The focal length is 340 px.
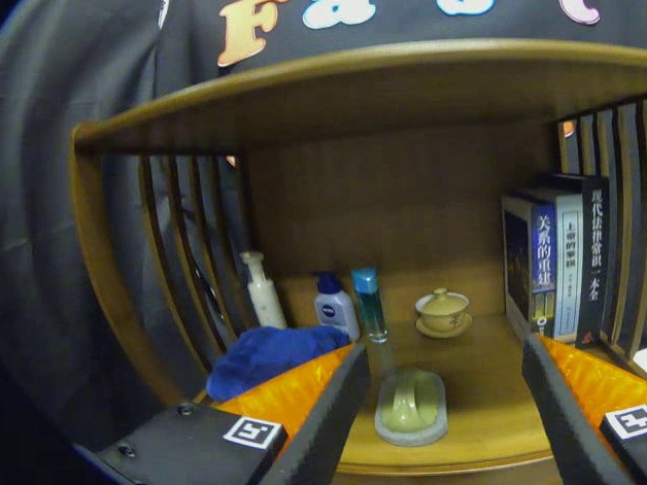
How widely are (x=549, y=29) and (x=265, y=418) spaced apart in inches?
46.23

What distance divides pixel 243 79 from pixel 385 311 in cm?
46.8

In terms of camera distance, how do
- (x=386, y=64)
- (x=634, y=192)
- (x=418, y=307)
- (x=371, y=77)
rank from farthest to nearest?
(x=418, y=307), (x=634, y=192), (x=371, y=77), (x=386, y=64)

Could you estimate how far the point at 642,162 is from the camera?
7.51 inches

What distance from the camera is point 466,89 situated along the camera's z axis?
209 millimetres

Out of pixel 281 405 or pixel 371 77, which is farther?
pixel 371 77

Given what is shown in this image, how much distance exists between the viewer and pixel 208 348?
1.368ft

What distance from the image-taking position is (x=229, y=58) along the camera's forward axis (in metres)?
0.873

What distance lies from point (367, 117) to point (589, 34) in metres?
0.989

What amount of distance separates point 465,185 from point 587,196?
205 mm

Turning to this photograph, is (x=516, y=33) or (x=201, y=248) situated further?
(x=516, y=33)

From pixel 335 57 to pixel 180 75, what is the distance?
986mm

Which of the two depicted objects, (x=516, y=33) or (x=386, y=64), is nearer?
(x=386, y=64)

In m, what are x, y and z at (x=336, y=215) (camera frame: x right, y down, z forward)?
(0.020, -0.048, 0.530)

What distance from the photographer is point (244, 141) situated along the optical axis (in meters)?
0.398

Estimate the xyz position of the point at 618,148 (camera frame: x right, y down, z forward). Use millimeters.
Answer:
(286, -106, 227)

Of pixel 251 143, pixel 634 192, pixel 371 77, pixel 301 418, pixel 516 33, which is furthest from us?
pixel 516 33

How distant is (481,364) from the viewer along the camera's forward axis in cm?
37.3

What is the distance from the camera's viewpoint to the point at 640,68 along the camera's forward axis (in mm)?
108

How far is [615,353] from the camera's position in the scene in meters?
0.266

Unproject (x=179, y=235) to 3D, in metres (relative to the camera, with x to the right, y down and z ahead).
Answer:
(-0.180, -0.005, 0.389)

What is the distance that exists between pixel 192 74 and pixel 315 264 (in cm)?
83.5

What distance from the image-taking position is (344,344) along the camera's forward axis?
43.8cm
